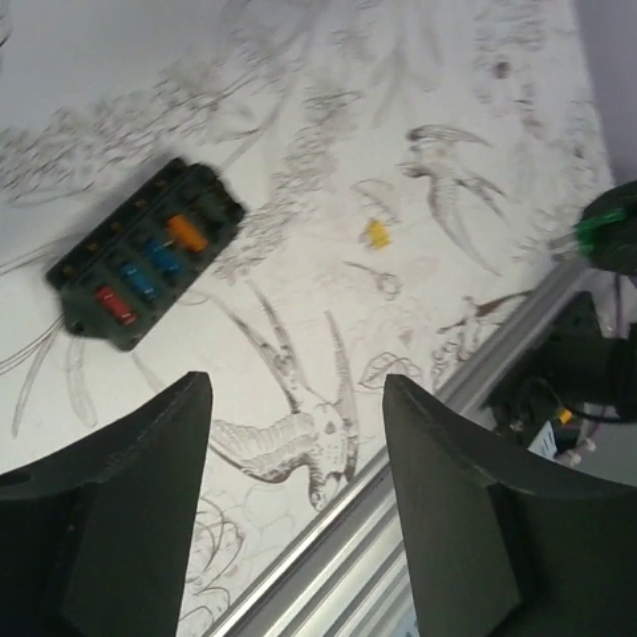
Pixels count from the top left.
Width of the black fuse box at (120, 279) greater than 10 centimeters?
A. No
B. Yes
A
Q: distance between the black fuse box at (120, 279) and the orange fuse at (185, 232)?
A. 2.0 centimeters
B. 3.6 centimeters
B
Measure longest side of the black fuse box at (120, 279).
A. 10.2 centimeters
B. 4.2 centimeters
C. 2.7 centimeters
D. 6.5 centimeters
A
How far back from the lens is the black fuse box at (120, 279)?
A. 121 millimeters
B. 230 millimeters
B
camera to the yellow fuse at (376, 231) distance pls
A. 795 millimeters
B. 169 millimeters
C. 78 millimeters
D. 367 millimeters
D
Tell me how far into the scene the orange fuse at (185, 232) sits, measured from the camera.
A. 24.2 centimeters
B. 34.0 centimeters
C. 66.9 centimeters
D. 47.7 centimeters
A
